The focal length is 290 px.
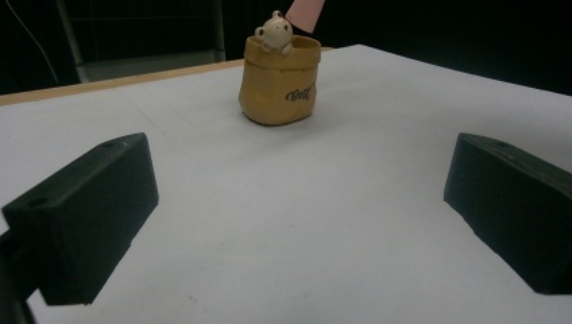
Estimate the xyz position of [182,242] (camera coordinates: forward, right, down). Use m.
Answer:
(0.174, -0.062, 0.047)

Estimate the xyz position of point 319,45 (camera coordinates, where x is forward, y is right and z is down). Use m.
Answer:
(0.297, 0.033, -0.119)

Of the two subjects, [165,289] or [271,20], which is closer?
[165,289]

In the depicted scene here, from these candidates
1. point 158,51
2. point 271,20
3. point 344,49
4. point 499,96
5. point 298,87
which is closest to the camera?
point 271,20

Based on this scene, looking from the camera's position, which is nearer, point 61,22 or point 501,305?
point 501,305

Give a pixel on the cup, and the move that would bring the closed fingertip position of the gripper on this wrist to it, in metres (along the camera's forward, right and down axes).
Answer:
[279,81], offset (0.172, -0.011, -0.073)

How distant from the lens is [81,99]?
337 millimetres

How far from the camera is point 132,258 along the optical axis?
0.16m

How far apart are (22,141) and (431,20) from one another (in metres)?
0.81

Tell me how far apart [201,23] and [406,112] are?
1648 mm

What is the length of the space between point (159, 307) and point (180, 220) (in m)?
0.06

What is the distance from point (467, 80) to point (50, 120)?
58.5 cm

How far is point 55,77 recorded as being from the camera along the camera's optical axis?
4.425 ft

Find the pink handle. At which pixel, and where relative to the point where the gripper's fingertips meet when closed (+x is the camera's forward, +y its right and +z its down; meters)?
[304, 14], offset (0.148, 0.011, -0.126)

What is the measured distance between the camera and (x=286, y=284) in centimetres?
15.5

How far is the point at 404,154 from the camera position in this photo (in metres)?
0.28

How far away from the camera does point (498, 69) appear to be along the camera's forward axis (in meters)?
0.60

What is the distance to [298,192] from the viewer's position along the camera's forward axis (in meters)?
0.22

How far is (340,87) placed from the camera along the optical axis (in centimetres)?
42.8
